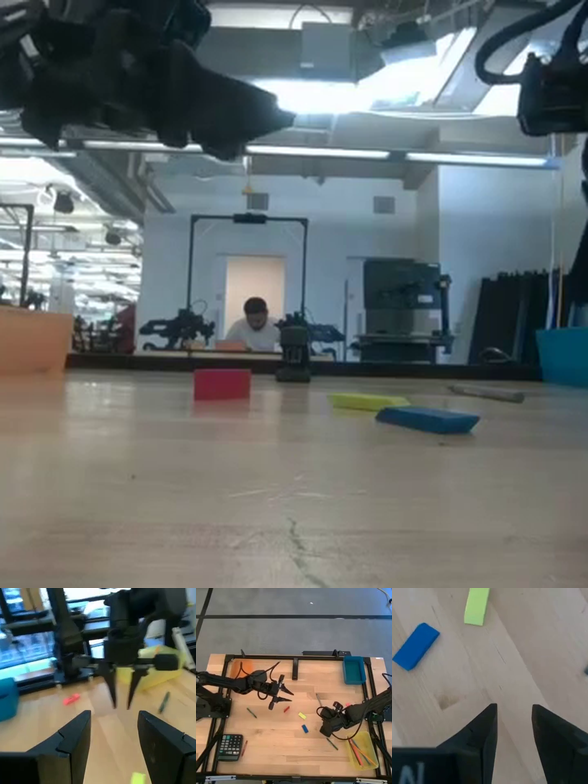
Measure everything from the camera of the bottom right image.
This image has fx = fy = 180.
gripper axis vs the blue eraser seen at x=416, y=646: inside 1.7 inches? No
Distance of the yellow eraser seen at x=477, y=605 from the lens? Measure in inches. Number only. 7.1
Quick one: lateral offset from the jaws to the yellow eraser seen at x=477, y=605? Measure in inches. left by 1.2
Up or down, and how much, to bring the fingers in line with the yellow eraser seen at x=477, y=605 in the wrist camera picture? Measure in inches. up by 2.7
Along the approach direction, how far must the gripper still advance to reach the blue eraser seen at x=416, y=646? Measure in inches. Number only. 3.2
